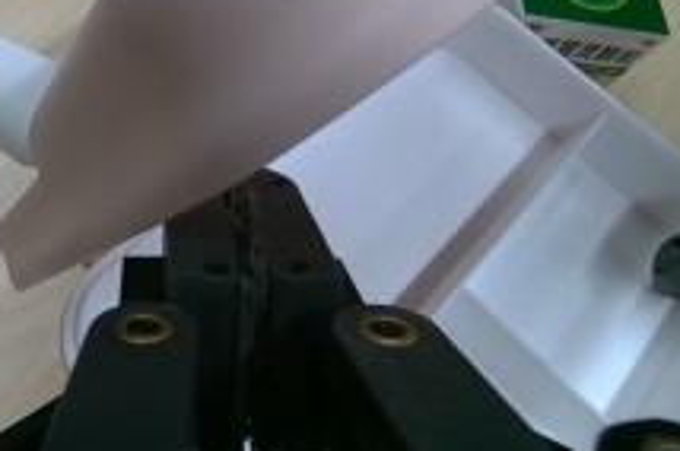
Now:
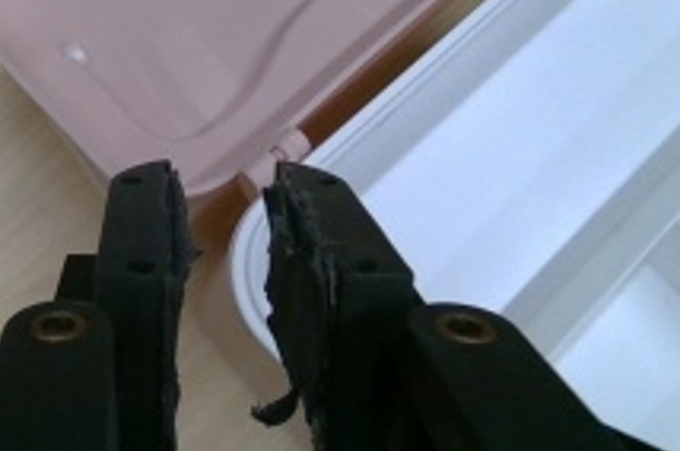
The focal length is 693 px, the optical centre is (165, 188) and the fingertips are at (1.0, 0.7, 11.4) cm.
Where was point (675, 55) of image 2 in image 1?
[465, 160]
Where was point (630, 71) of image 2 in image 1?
[430, 172]
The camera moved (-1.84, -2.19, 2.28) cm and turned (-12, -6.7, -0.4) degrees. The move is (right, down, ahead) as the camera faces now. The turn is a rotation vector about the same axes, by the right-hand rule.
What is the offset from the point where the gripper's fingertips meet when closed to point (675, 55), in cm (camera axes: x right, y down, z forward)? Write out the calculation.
Same point in image 1: (465, 160)
Lens distortion: small
With the camera's turn undone = (465, 160) rotated by (12, 6.7, 0.4) degrees = (580, 7)
Shift in x = 580 - 675 = -95 px
Pixels from centre = 580 - 165 = 415 px
Depth = (focal length × move right - pixels from centre × move ahead) / shift = (693 × (-1.84) - 415 × 2.28) / (-95) = (-1275.12 - 946.2) / (-95) = -2221.32 / (-95) = 23.4 cm
Right of the camera ≈ 17.4 cm
Down from the camera ≈ -4.6 cm
Offset = (right, down, depth) - fingertips = (17.4, -4.6, 23.4) - (1.0, 0.7, 11.4) = (16.4, -5.3, 12.0) cm
Between the fingers? no
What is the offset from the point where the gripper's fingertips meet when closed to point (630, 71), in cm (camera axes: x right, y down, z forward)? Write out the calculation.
Same point in image 1: (430, 172)
Lens distortion: small
With the camera's turn undone = (430, 172) rotated by (12, 6.7, 0.4) degrees = (538, 21)
Shift in x = 538 - 630 = -92 px
Pixels from centre = 538 - 165 = 373 px
Depth = (focal length × move right - pixels from centre × move ahead) / shift = (693 × (-1.84) - 373 × 2.28) / (-92) = (-1275.12 - 850.44) / (-92) = -2125.56 / (-92) = 23.1 cm
Right of the camera ≈ 15.7 cm
Down from the camera ≈ -4.0 cm
Offset = (right, down, depth) - fingertips = (15.7, -4.0, 23.1) - (1.0, 0.7, 11.4) = (14.7, -4.7, 11.7) cm
Between the fingers? no
